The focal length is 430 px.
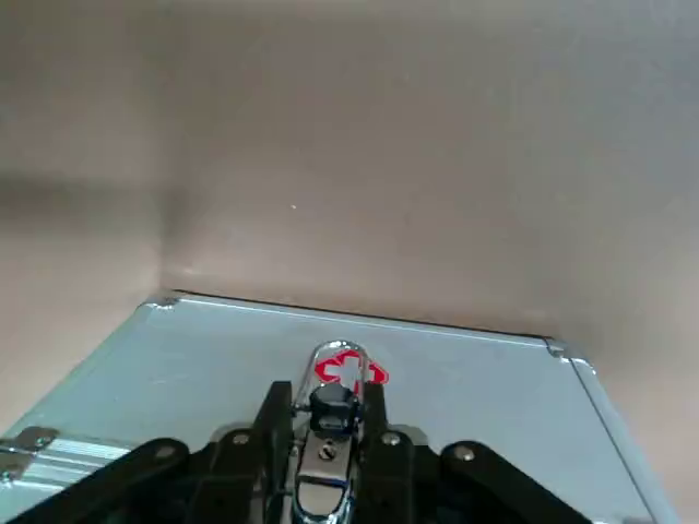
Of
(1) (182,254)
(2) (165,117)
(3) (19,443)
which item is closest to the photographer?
(3) (19,443)

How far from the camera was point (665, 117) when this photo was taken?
0.601 ft

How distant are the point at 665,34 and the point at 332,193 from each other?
15.5 cm

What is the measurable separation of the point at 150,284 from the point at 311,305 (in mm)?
100

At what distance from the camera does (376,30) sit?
0.182 meters

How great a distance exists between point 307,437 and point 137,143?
17.2 centimetres

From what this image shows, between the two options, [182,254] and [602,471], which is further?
[182,254]

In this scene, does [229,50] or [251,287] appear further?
[251,287]

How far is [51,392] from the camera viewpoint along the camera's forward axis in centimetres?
16.9

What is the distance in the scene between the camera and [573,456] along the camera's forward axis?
0.536 feet

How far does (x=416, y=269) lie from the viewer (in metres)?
0.230

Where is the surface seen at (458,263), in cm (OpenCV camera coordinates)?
(5.7, -0.2, 22.6)

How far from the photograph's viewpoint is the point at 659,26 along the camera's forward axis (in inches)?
6.66

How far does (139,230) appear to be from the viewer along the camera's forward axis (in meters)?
0.241

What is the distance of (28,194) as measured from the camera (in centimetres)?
23.9

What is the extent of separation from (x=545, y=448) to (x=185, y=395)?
14.7 centimetres

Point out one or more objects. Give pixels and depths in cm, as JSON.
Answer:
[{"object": "silver clasp", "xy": [328, 463], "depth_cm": 13.4}]

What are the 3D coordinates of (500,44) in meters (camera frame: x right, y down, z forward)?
(0.063, -0.095, 0.178)
